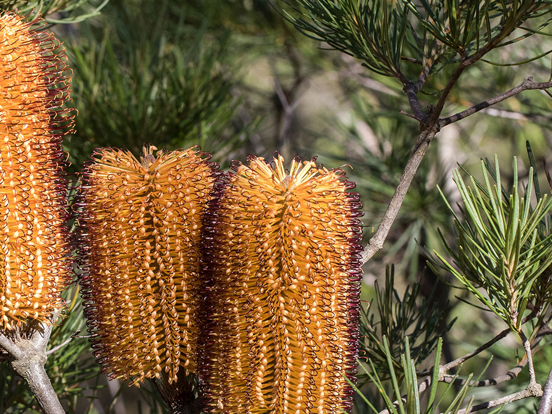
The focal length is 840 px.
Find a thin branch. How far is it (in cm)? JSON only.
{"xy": [511, 94], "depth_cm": 43.2}
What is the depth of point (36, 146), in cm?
42.5
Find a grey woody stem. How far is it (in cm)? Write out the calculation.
Pixel: (398, 194)
Edges: (363, 263), (430, 129)
Size in the image = √((430 - 363)² + (263 - 129)²) = 150 px
Actual size ≈ 8.3 cm
Depth = focal length · actual size / size in the image = 840 · 8.3 / 150 = 46.5 cm
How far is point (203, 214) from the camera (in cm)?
42.0
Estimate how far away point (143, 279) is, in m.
0.42
